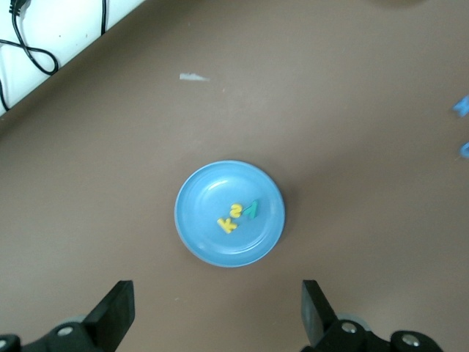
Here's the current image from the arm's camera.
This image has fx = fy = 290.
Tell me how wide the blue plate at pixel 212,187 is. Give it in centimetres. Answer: 19.9
